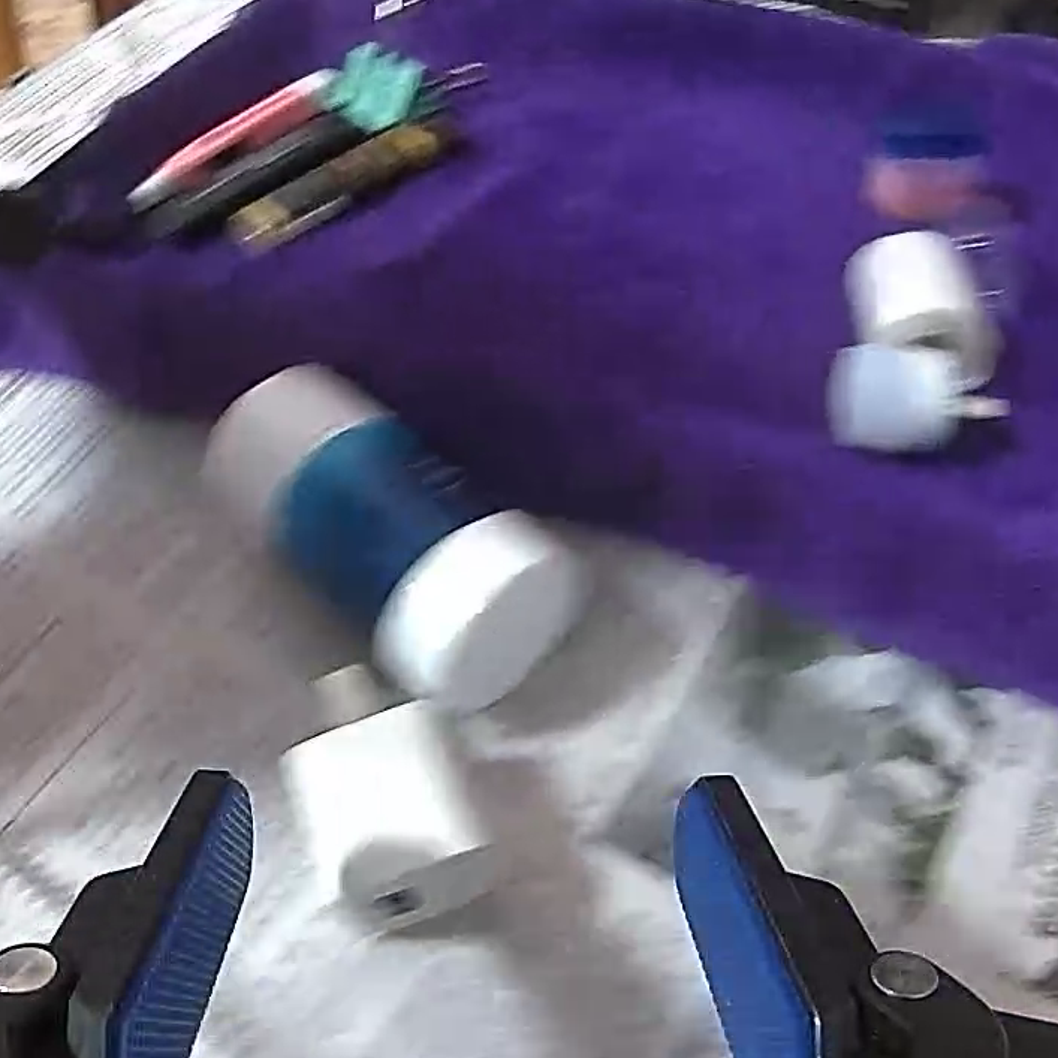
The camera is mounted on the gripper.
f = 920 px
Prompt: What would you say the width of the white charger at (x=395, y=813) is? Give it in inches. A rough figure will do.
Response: Best guess: 1in.

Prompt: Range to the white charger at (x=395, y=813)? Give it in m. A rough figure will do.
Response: Estimated at 0.14m.

